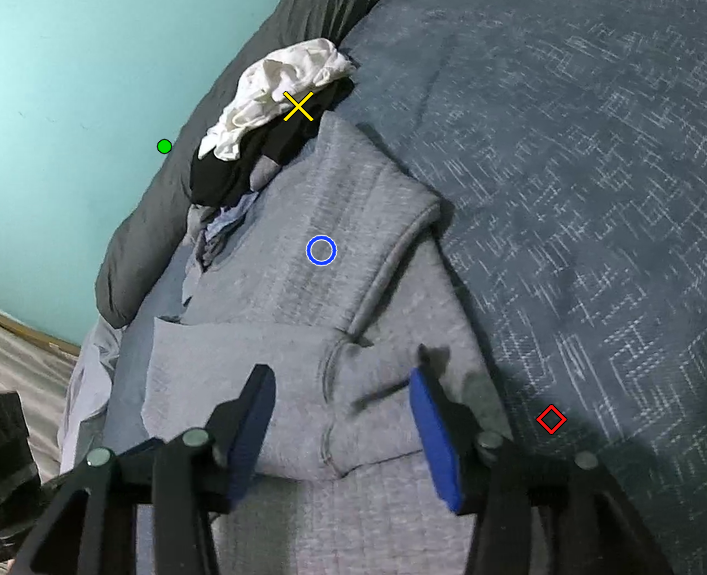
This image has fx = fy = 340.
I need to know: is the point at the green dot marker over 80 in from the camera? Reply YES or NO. NO
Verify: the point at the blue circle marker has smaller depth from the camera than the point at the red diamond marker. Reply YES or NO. NO
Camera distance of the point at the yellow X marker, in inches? 19.7 in
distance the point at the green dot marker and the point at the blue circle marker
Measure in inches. 44.4 in
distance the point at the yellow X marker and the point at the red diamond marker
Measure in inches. 21.7 in
